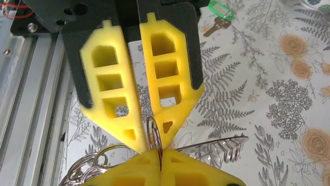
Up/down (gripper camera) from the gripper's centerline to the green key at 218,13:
up
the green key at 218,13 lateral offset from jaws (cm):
10.1 right
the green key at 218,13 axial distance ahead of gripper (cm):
28.8
